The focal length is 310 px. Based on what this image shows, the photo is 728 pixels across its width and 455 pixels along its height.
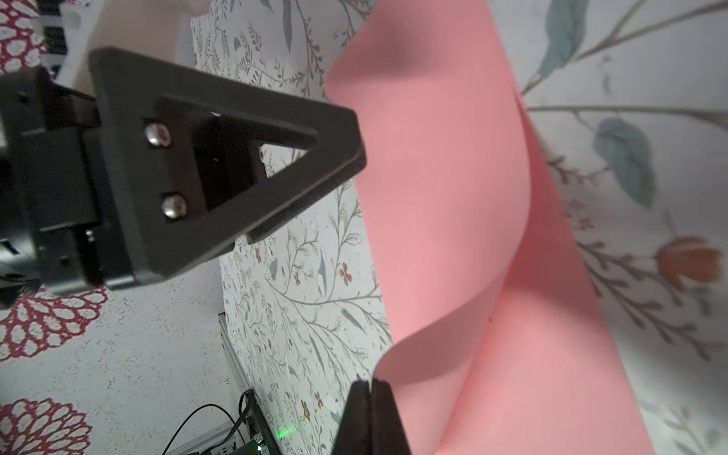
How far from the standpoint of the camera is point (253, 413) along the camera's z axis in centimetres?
48.0

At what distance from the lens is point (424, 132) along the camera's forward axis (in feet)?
0.428

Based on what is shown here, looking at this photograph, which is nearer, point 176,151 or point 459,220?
point 176,151

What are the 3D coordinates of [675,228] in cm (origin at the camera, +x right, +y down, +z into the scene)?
(7.5, 0.0, 7.2)

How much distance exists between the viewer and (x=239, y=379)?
585 millimetres

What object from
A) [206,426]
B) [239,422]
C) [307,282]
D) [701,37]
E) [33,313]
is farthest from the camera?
[206,426]

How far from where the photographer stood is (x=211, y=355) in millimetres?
693

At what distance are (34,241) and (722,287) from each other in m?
0.177

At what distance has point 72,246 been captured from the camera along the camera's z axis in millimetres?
92

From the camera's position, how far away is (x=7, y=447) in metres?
0.529

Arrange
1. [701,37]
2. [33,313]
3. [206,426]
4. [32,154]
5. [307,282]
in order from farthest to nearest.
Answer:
[206,426]
[33,313]
[307,282]
[32,154]
[701,37]

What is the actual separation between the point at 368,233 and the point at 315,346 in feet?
0.439

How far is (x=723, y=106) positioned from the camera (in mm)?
63

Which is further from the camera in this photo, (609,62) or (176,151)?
(176,151)

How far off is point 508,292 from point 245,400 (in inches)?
20.72

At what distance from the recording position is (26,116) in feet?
0.294

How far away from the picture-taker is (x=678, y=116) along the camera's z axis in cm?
6.8

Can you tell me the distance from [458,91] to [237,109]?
0.078 meters

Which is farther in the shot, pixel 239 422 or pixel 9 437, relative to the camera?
pixel 9 437

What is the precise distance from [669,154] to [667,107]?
1.0 centimetres

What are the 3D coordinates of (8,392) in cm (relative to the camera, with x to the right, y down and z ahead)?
(-56.5, 24.5, 51.1)

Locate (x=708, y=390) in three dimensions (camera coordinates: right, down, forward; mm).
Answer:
(83, 36, 72)
